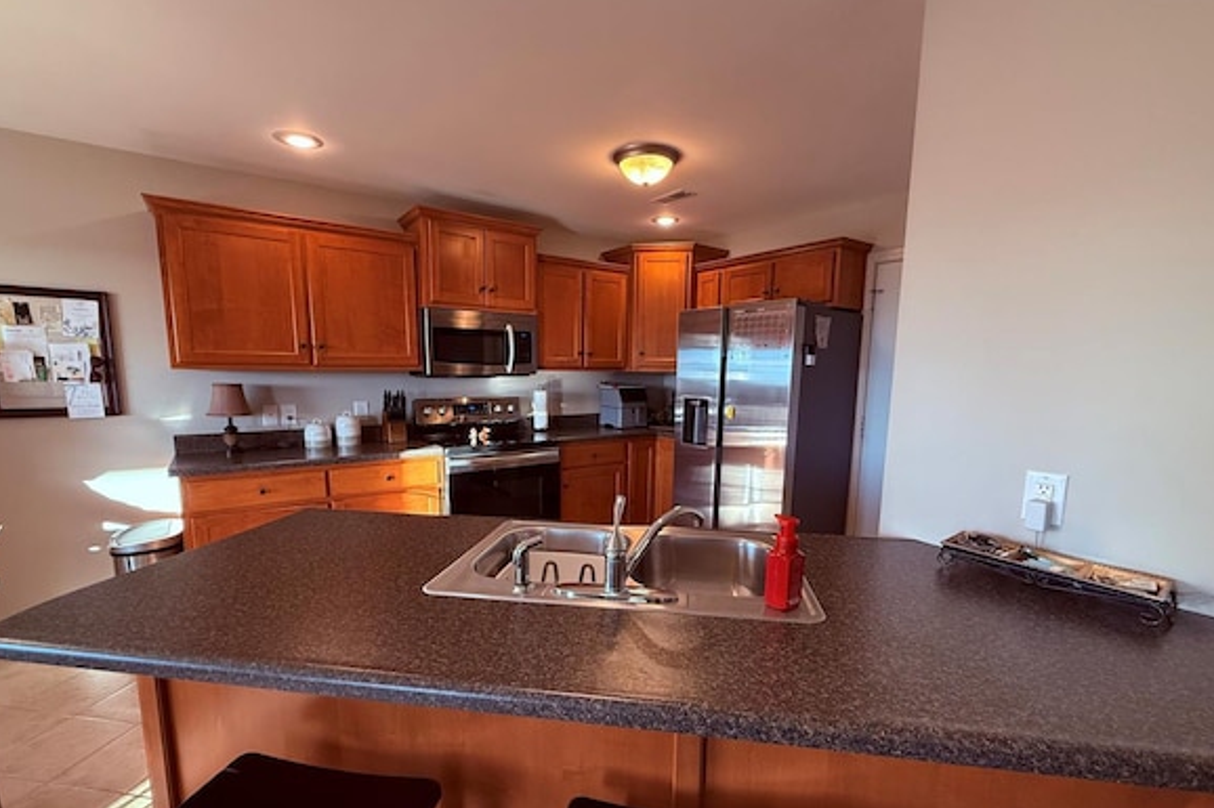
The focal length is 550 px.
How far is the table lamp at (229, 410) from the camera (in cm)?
288.9
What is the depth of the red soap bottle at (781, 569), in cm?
105.4
